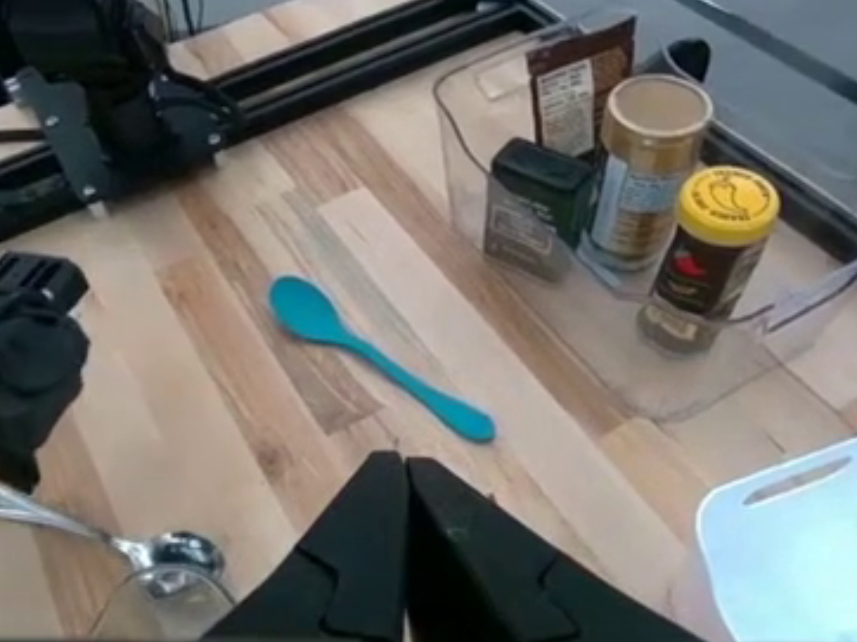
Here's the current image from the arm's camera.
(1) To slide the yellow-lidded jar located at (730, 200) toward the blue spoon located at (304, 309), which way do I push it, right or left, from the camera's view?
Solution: left
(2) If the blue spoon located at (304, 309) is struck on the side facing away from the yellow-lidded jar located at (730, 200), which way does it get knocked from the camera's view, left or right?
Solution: right
